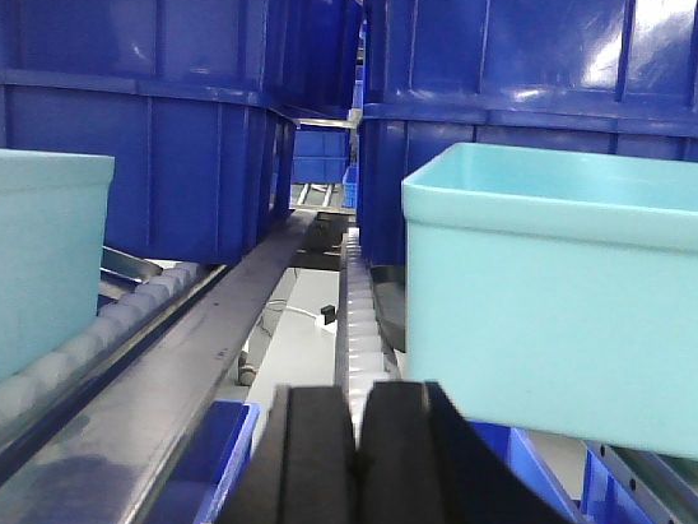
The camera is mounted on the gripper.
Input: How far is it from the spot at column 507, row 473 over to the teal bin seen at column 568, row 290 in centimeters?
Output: 19.3
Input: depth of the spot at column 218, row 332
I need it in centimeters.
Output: 39.8
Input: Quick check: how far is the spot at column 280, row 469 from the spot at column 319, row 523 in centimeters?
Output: 1.3
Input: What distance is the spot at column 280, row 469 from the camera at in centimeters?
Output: 8.9
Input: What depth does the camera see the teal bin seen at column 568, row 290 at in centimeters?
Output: 26.5
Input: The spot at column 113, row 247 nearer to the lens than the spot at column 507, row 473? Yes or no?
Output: No.
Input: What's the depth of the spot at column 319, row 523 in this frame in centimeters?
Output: 7.8
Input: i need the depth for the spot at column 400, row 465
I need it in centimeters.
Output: 8.8
